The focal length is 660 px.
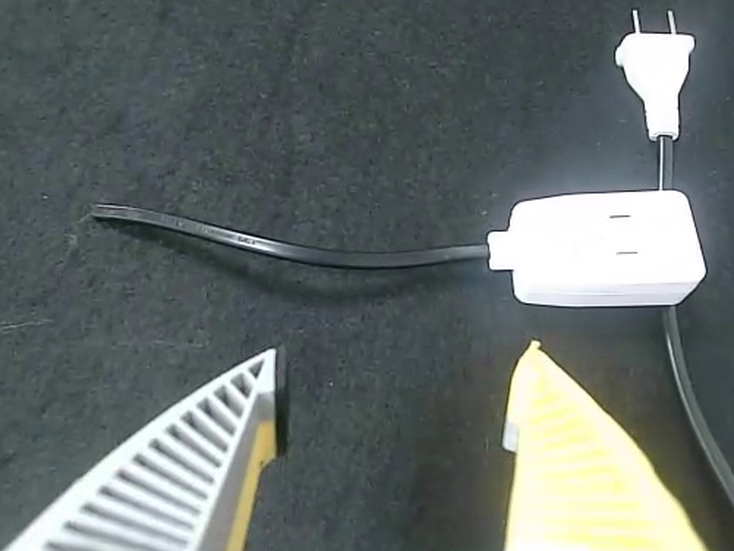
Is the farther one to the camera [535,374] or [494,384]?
[494,384]

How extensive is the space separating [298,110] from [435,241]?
0.226 feet

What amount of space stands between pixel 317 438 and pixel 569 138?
0.436ft

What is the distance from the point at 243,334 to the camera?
20.0cm

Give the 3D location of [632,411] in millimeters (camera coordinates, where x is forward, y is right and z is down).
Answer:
(197, 75, 38)

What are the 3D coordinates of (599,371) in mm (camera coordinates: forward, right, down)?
(202, 68, 28)

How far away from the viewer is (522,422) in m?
0.114

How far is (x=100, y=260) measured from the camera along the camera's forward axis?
20.8 centimetres

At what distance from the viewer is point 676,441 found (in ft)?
0.640

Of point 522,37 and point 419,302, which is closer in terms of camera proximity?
point 419,302

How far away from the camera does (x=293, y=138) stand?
0.229 m

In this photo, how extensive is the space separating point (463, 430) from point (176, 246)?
0.343ft

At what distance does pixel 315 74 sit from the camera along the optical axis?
241 mm

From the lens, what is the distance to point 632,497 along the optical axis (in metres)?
0.092

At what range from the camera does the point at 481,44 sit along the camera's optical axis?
25.0cm

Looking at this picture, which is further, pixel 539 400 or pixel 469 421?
pixel 469 421

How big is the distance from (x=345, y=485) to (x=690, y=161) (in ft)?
0.514

